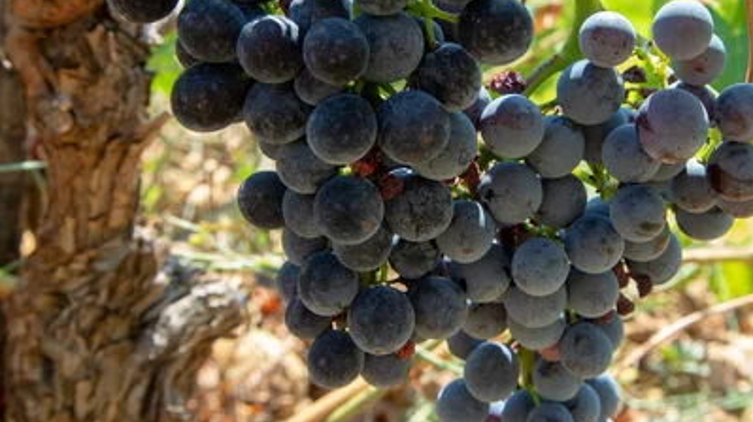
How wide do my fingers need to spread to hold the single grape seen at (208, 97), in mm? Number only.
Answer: 16
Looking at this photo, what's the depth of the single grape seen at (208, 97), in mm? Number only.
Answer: 260
